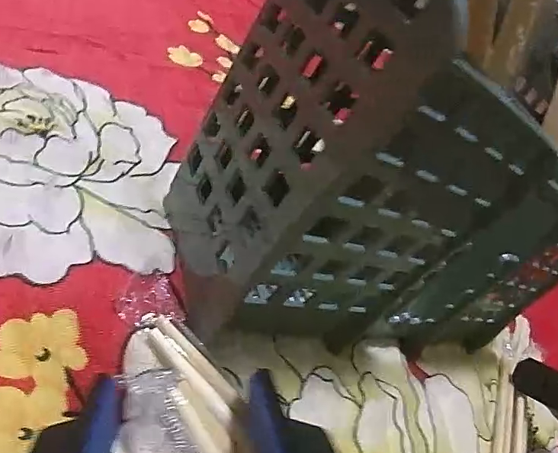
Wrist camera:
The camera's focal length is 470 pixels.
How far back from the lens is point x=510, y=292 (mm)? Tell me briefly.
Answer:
In camera coordinates, point x=510, y=292 has a depth of 194 millimetres.
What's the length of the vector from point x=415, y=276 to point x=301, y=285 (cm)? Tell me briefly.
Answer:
Measured point to point, point x=415, y=276 and point x=301, y=285 are 4.1 centimetres apart.
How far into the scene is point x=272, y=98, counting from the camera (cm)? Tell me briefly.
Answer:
Point x=272, y=98 lies at roughly 12.3 centimetres from the camera.
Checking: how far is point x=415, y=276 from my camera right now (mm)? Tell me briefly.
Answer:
Measured from the camera, point x=415, y=276 is 147 millimetres away.
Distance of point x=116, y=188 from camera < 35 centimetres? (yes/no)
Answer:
Yes.
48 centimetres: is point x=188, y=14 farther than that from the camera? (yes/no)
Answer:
No.
